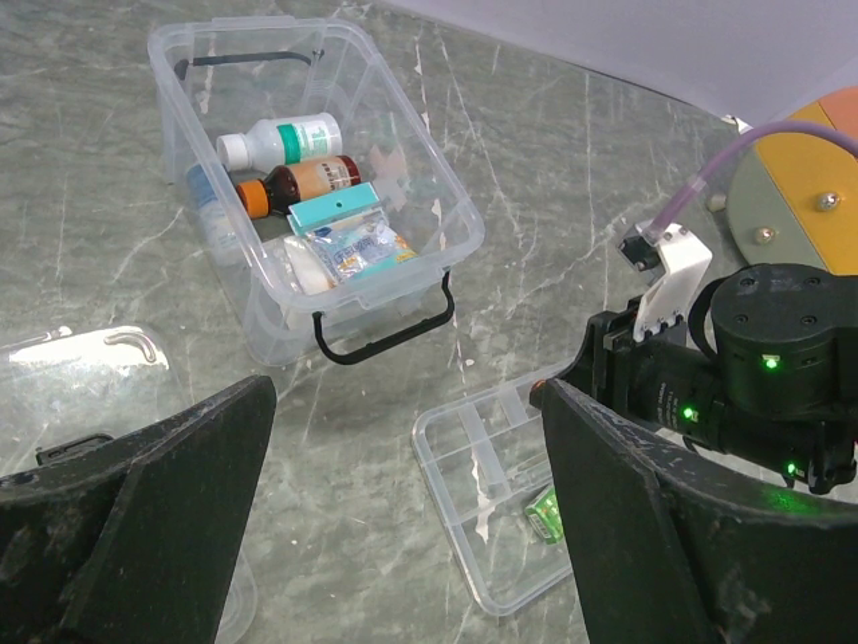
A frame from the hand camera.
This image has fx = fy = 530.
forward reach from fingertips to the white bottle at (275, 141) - 31.0 cm.
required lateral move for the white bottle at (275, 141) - Left.
